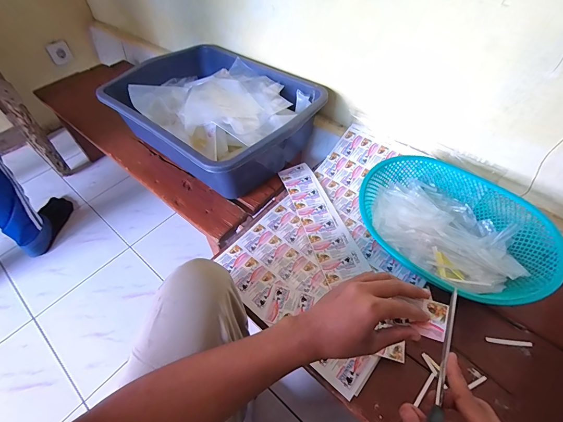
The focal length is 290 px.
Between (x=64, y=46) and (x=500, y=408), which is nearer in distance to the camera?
(x=500, y=408)

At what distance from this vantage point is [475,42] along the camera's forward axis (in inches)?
19.01

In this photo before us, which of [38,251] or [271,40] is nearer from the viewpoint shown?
[271,40]

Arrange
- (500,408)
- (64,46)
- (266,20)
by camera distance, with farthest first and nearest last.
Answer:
(64,46)
(266,20)
(500,408)

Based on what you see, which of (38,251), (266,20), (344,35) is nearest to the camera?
(344,35)

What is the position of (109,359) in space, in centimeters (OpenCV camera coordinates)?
(-44.8, 38.6, 76.2)

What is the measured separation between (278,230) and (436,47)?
45.0 cm

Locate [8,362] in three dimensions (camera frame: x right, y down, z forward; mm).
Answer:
(-701, 391, 753)

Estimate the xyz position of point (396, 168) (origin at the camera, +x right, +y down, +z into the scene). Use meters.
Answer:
(0.224, -0.084, 0.571)

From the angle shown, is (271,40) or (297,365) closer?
(297,365)

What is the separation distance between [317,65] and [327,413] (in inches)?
31.81

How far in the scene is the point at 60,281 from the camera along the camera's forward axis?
34.90 inches

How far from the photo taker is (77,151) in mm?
1209

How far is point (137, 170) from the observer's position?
2.572 feet

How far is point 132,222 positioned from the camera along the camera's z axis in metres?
1.019

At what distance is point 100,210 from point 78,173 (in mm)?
252

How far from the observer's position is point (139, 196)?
108.4 cm

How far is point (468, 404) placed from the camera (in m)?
0.285

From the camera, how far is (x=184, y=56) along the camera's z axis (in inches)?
33.60

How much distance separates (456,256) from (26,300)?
1119mm

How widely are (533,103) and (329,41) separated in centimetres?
40.8

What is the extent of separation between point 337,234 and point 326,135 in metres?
0.313

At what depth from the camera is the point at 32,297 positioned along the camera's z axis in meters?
0.861
